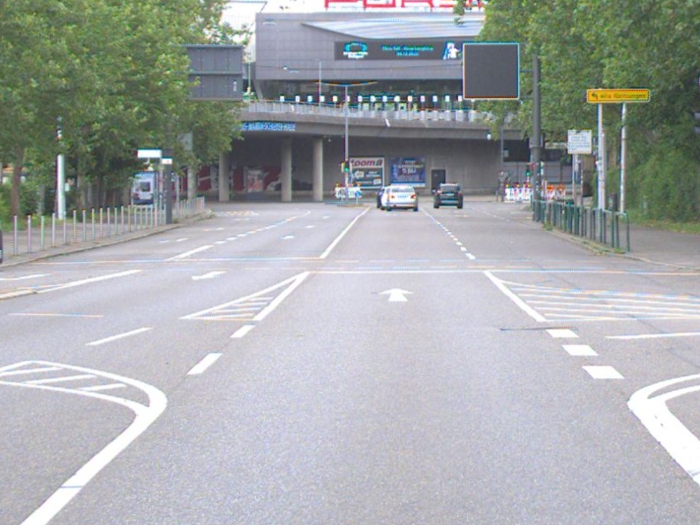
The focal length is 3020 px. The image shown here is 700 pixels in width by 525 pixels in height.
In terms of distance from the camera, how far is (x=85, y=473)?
1579 cm

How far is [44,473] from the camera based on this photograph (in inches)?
625

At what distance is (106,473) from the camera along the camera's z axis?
51.7 ft

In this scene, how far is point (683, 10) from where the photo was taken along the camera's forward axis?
245 feet

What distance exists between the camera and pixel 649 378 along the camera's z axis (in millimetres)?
23347

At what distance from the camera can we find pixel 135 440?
17.5 metres

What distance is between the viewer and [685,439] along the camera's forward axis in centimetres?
1787

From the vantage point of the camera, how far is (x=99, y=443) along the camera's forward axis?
17.5m
